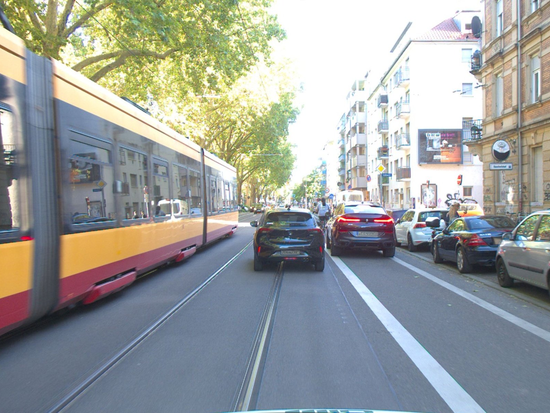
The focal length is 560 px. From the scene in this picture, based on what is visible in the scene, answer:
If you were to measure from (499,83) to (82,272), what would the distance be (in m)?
25.0

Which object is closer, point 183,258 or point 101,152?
point 101,152

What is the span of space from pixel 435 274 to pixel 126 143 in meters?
7.57

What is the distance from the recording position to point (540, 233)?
9248 millimetres

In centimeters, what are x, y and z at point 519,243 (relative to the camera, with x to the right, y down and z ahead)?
(455, 65, 1011)

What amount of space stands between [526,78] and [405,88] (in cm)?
2622

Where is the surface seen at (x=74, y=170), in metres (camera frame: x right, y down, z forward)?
(-2.65, -0.46, 7.46)

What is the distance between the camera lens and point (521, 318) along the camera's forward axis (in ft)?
25.5

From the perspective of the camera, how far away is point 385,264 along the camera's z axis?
49.4 ft

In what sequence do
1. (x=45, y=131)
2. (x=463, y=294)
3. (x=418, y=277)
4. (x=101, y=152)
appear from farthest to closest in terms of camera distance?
1. (x=418, y=277)
2. (x=463, y=294)
3. (x=101, y=152)
4. (x=45, y=131)

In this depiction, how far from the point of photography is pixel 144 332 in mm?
6991

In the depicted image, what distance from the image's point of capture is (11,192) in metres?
5.68

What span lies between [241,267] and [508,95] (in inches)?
701

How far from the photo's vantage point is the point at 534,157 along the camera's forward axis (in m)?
23.8

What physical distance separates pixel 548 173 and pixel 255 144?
2367 inches

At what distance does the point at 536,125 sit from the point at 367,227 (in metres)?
10.9

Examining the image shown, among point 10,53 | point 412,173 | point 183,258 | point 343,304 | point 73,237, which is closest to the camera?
point 10,53

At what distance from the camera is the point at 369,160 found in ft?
232

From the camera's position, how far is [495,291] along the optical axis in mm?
10445

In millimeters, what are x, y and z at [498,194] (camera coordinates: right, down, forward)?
(11296, -572, 27535)

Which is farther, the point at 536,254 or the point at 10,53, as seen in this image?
the point at 536,254

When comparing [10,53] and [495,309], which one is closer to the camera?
[10,53]

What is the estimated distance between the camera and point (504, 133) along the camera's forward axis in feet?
83.9
